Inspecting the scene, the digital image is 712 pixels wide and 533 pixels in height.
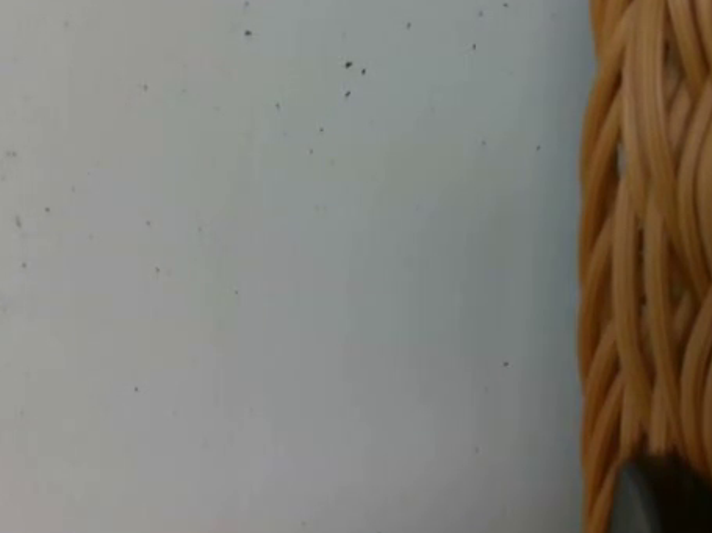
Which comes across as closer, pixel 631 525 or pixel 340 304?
pixel 631 525

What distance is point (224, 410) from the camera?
0.182 metres

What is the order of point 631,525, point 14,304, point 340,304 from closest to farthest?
point 631,525 < point 14,304 < point 340,304

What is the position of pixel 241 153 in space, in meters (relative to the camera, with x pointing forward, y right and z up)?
(0.177, -0.021, 0.021)

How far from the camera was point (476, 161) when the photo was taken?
207mm

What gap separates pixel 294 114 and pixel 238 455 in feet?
0.217

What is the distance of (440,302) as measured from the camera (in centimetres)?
20.7

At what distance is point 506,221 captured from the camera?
0.214 m

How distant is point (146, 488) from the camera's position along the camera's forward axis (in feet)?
0.577

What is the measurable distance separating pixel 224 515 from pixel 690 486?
103 millimetres

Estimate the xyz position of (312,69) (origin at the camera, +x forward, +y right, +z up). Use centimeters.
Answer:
(18.3, -0.8, 3.8)

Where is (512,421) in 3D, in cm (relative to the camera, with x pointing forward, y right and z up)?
(22.3, 3.6, -3.6)

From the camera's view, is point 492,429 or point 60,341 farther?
point 492,429

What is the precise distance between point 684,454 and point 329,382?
7.5cm

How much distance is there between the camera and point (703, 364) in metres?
0.137

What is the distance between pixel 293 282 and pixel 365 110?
37 mm

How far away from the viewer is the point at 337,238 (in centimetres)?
19.1

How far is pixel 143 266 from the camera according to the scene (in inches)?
6.69

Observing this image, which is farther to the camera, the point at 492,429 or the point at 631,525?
the point at 492,429

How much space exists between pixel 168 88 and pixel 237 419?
0.063 meters

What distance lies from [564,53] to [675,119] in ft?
0.265

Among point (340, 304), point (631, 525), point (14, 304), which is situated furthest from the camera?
point (340, 304)

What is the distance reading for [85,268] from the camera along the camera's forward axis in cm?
16.4
